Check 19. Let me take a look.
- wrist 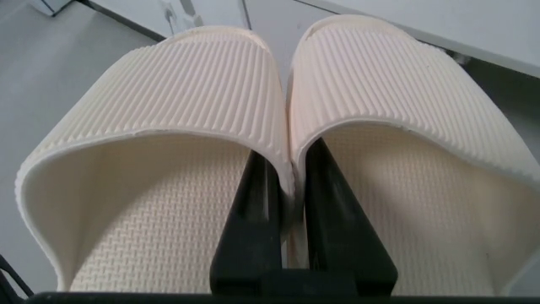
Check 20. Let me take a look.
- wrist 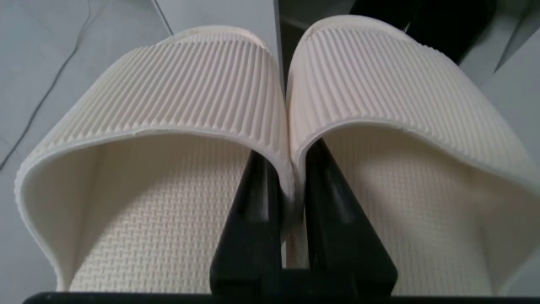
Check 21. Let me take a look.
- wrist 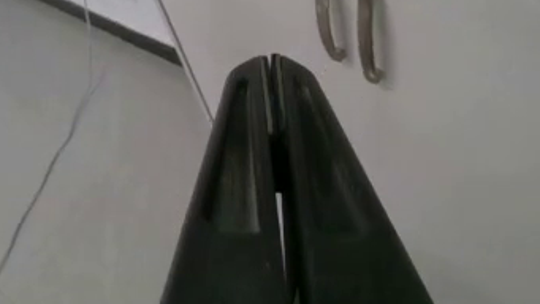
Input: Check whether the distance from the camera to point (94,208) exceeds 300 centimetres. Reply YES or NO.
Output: NO
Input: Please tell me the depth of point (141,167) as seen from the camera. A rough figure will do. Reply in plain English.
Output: The camera is separated from point (141,167) by 129 centimetres.
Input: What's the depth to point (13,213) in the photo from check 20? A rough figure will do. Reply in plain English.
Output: From the look of it, point (13,213) in the photo from check 20 is 80 centimetres from the camera.
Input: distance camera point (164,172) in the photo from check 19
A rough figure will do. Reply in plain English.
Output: The camera depth at point (164,172) in the photo from check 19 is 20 centimetres.
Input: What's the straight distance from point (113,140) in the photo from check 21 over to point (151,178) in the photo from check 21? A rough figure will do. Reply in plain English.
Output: The Euclidean distance from point (113,140) in the photo from check 21 to point (151,178) in the photo from check 21 measures 19 centimetres.
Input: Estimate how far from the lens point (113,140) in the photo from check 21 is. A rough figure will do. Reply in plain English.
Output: Seen from the camera, point (113,140) in the photo from check 21 lies at a depth of 136 centimetres.
